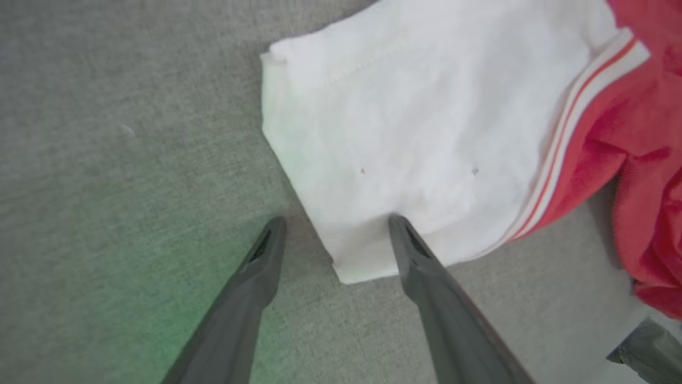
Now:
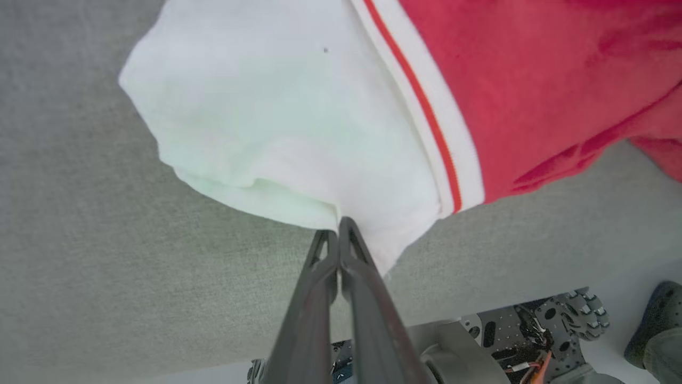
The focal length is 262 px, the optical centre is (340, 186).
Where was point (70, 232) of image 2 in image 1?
out of view
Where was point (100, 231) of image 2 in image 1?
out of view
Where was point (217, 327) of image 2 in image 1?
out of view
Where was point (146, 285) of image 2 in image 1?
out of view
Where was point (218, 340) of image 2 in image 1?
out of view
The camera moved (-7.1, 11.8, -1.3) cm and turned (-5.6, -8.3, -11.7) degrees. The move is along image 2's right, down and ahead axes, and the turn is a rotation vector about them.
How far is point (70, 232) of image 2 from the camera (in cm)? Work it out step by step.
Match in image 1: out of view, so can't triangulate
Estimated depth: about 15.2 cm
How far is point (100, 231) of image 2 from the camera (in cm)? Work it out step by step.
Match in image 1: out of view, so can't triangulate
Estimated depth: about 15.2 cm
